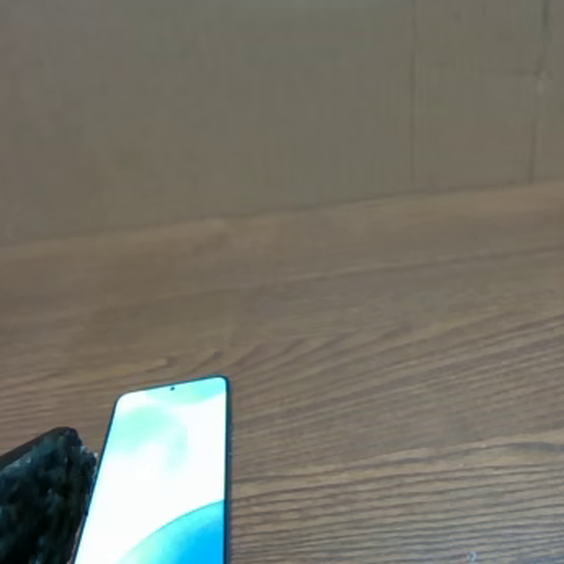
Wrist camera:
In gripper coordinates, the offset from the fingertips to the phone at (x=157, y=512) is ninety-eight millimetres to the left, one hundred sixty-four millimetres down and one hundred twenty-two millimetres forward.
